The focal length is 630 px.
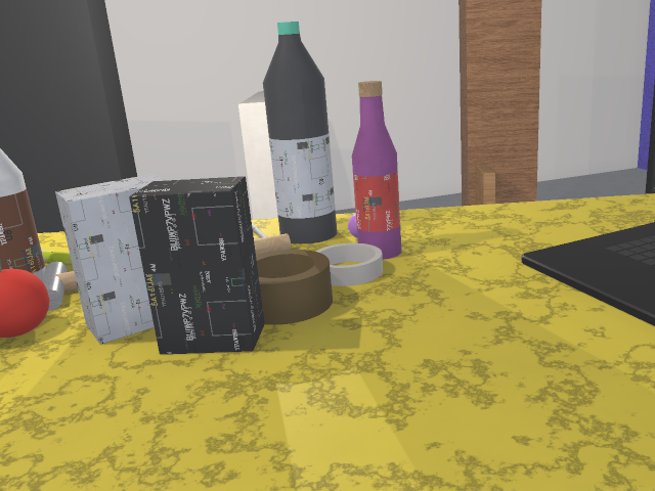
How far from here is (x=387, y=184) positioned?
815mm

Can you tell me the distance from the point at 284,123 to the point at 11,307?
0.411 m

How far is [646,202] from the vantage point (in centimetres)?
99.3

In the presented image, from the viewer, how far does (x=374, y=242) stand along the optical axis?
83.9 cm

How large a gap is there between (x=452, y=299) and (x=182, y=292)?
0.969ft

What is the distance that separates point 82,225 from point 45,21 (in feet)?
5.164

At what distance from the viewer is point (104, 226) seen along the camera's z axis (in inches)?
25.62

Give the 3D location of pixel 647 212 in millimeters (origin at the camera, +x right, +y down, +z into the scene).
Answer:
(493, -51, 943)

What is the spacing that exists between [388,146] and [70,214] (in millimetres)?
386

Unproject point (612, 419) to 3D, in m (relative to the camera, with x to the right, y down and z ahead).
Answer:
(0.219, 0.134, 0.471)

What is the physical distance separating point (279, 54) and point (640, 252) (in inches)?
21.21

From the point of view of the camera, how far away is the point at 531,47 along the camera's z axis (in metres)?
2.429

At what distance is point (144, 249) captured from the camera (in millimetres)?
605

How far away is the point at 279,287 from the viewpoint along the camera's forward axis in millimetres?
669

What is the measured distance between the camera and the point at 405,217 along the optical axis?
3.354ft

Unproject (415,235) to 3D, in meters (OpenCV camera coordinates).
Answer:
(0.130, -0.014, 0.929)

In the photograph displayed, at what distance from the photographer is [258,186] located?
2.581 m
